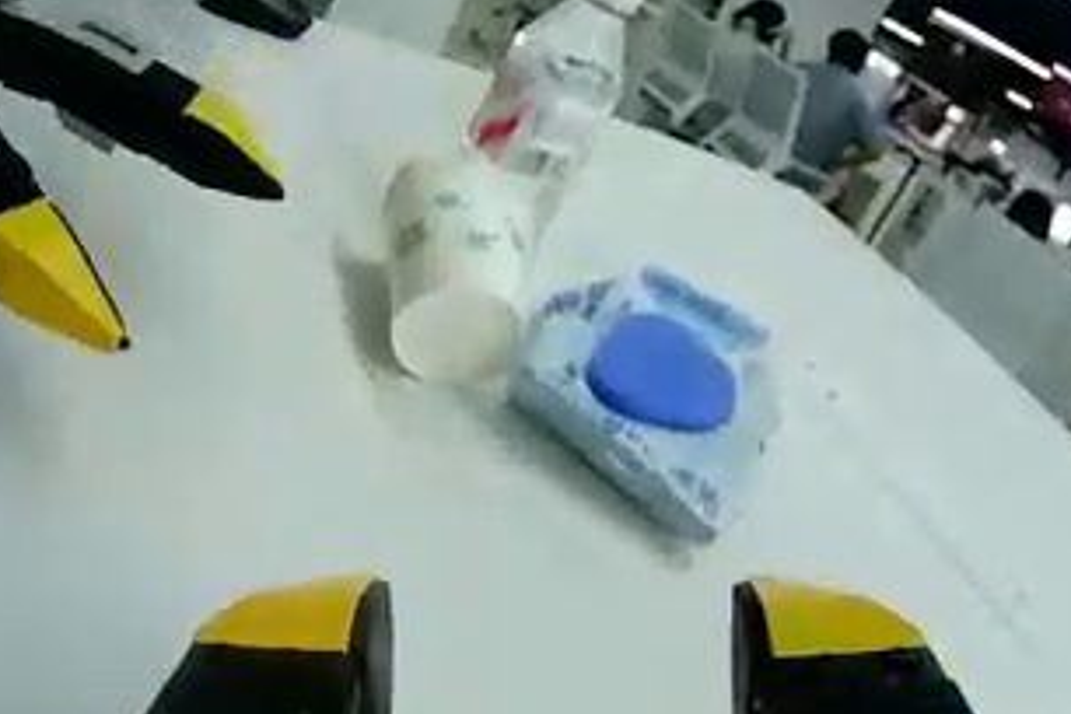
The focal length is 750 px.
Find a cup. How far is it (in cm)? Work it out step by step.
Position in the image: (460, 218)
Endpoints: (386, 267), (523, 267)
Size in pixels = 523 - 386 = 137 px
Real size ≈ 6.2 cm
Depth = focal length · real size / size in pixels = 750 · 6.2 / 137 = 33.9 cm
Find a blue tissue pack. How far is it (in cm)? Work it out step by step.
Position in the image: (645, 369)
Endpoints: (554, 295), (755, 464)
Size in pixels = √((755 - 554)² + (464 - 295)²) = 263 px
Real size ≈ 13.2 cm
Depth = focal length · real size / size in pixels = 750 · 13.2 / 263 = 37.6 cm
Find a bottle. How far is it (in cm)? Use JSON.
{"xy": [554, 96], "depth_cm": 41.2}
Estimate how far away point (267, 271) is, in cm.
34.9
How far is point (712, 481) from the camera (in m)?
0.318
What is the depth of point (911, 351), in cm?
77.1
